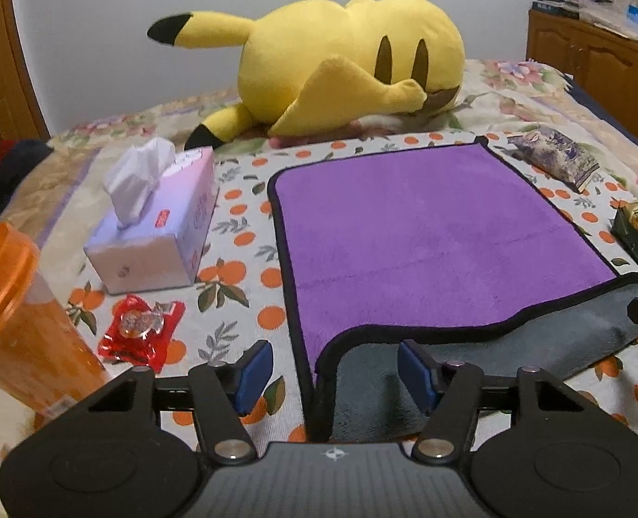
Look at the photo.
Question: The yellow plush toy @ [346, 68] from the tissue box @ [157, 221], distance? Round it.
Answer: 29 centimeters.

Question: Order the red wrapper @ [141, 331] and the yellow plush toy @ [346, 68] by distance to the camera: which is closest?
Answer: The red wrapper.

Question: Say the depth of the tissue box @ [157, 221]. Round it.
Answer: 24 centimeters.

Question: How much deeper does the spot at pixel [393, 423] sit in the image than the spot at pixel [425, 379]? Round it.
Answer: 5 centimeters.

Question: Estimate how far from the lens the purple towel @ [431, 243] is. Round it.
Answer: 28 centimeters.

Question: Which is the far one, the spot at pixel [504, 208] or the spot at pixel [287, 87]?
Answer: The spot at pixel [287, 87].

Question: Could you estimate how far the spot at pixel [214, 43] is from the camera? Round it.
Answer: 43 centimeters.

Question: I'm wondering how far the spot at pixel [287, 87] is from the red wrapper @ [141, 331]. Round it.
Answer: 38 centimeters.

